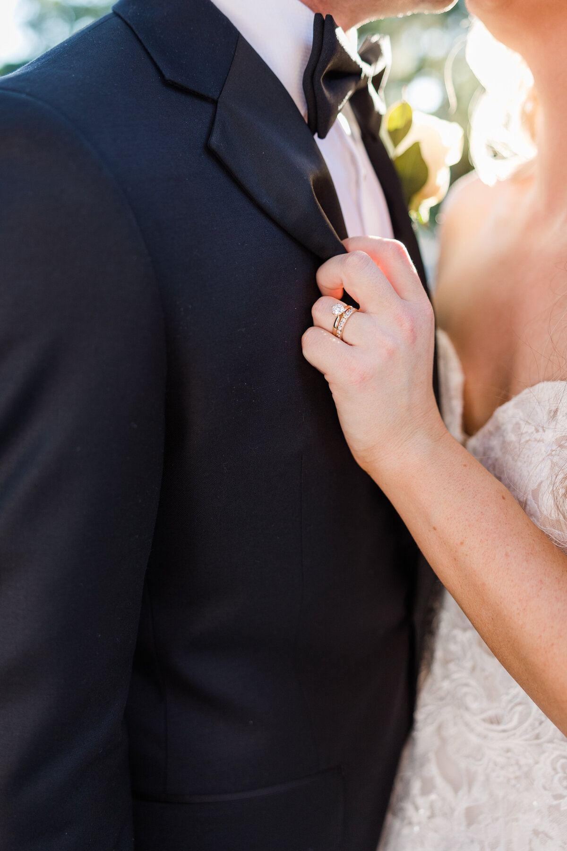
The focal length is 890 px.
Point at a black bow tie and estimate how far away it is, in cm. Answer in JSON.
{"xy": [343, 77], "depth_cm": 46.4}
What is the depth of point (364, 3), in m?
0.475
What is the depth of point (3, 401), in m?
0.339
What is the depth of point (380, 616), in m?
0.492
